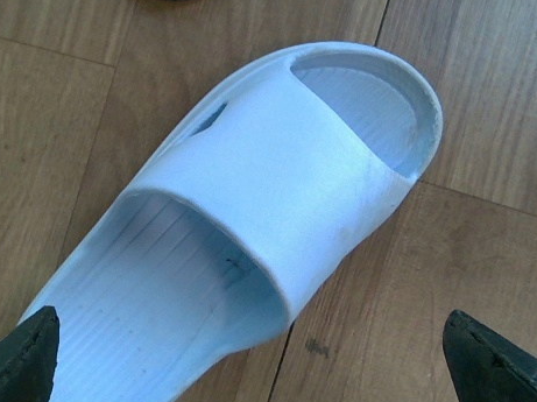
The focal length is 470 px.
Looking at the image, how far left or right of the fingertips is the strap in centimeters? Count right as positive.
1.5

How far ahead along the tool axis is the strap from the TCP in centimeters?
9.6

